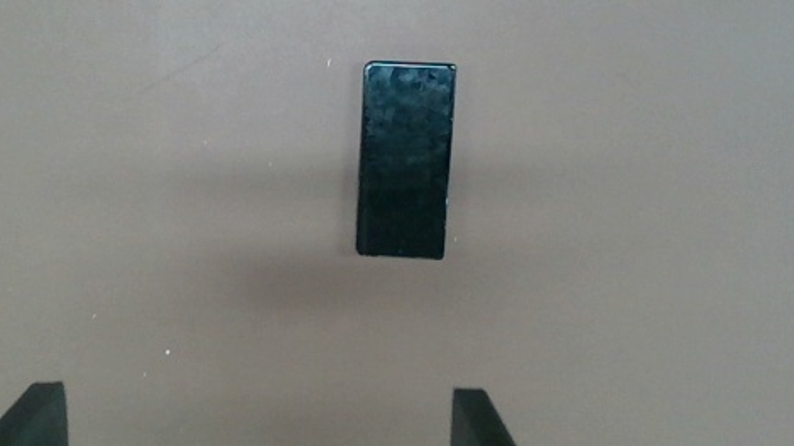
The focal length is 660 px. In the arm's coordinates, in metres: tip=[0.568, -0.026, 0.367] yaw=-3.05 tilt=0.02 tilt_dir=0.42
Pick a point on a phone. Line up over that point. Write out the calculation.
Phone: at (407, 112)
Going straight down, the gripper lands at: (299, 182)
Offset right in the picture ≈ 0.087 m
Offset up in the picture ≈ 0.056 m
Picture right, in the arm's axes = (cos(yaw), sin(yaw)) = (cos(-3.05), sin(-3.05)) = (-0.996, -0.091)
Picture up, in the arm's axes = (-sin(yaw), cos(yaw)) = (0.091, -0.996)
Move = offset right * picture right + offset up * picture up = 0.087 * (-0.996, -0.091) + 0.056 * (0.091, -0.996) = (-0.082, -0.064) m
Target = tip + move = (0.568, -0.026) + (-0.082, -0.064) = (0.486, -0.090) m
Length of the move = sqrt((-0.082)^2 + (-0.064)^2) = 0.104 m
Lined up to begin with (within 0.02 m)? 0.104 >= 0.02, so no
